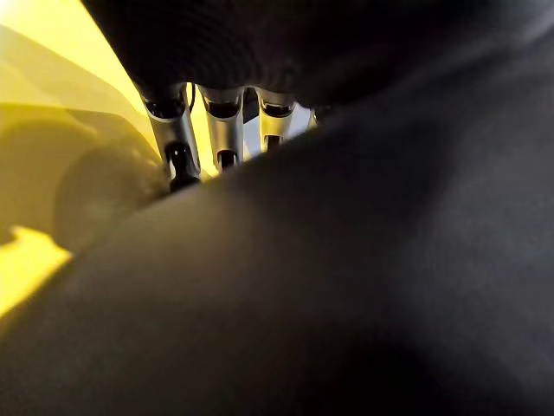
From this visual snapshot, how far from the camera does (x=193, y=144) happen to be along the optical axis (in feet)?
0.326

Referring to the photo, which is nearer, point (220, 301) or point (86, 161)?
point (220, 301)

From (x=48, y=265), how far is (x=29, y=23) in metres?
0.074

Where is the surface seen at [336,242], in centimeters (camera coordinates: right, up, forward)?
(1.3, -0.6, 6.5)

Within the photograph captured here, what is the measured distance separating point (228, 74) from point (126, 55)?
23 millimetres

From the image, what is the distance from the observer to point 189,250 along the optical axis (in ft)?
0.205

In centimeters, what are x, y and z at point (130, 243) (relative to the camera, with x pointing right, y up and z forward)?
(-3.6, -0.6, 6.2)

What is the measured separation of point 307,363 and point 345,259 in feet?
0.079

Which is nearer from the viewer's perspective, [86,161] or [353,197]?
[353,197]

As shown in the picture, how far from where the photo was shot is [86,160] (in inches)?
3.46

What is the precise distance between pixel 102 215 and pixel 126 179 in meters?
0.015

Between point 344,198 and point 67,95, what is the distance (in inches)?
3.83

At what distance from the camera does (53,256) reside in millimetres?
75

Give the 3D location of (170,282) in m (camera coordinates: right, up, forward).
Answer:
(-0.026, -0.015, 0.061)

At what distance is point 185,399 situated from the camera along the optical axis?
0.051 metres

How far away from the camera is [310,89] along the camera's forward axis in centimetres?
6.3

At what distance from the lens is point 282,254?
0.067 m

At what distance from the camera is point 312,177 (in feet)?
0.209

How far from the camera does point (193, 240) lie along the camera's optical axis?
6.3 centimetres

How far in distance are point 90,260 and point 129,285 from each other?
13 mm

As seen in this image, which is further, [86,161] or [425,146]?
[86,161]
